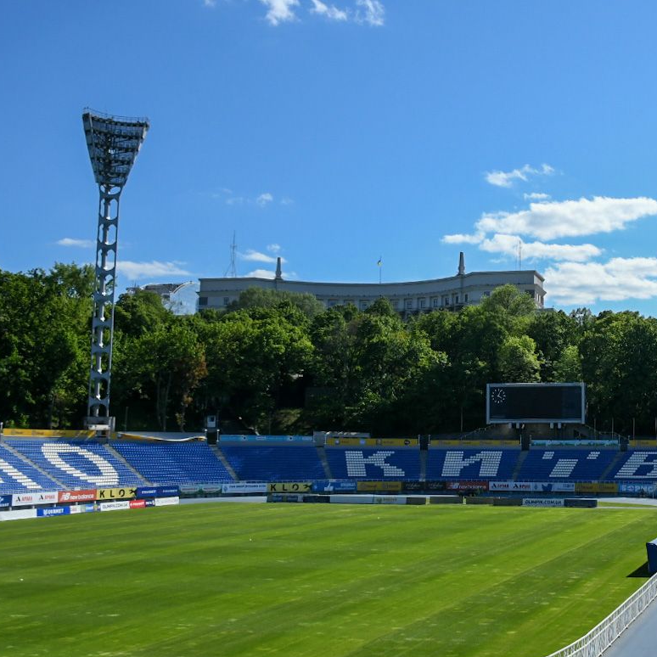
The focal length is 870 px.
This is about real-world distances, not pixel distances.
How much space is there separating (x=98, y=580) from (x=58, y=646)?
33.1 feet

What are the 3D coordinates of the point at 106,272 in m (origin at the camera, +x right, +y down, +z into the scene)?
(-18.91, -4.73, 74.17)

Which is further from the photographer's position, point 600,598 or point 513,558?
point 513,558

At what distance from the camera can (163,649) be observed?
21.9 metres

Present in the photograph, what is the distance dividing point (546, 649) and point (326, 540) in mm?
23912

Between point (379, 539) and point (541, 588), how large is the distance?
51.0ft

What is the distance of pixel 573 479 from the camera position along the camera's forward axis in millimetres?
79756

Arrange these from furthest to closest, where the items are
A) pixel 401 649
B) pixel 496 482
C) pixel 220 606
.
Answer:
pixel 496 482
pixel 220 606
pixel 401 649

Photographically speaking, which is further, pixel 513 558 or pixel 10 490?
pixel 10 490

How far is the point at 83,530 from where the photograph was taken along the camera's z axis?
4927 centimetres

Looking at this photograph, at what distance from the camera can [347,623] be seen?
2487cm

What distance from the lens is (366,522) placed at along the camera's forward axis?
5463cm

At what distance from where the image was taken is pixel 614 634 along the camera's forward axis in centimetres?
2279

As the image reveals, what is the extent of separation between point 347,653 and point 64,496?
4413 cm

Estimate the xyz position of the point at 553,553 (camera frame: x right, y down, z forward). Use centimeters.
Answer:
(1026, 1023, 3987)

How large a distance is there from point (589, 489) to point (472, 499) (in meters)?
11.8

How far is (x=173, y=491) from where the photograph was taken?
70.2 meters

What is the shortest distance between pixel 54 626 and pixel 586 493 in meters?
60.5

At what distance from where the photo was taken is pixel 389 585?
3114 centimetres

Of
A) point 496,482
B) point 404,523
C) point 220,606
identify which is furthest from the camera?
point 496,482

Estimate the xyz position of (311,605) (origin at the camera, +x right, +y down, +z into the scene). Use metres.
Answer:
(-0.52, 8.73, 27.49)

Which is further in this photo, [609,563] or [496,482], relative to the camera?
[496,482]

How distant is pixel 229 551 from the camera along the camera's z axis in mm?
40150
